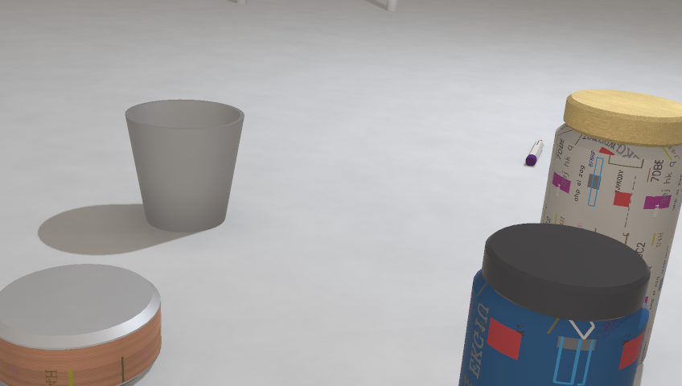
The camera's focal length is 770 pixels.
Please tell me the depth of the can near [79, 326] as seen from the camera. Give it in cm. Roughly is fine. About 36 centimetres
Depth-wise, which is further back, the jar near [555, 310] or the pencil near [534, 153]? The pencil
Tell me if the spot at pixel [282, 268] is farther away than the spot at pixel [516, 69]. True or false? False
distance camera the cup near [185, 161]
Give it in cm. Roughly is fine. About 53 centimetres
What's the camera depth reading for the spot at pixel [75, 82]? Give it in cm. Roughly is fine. About 99 centimetres
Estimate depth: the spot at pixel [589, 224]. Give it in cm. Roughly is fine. About 39 centimetres
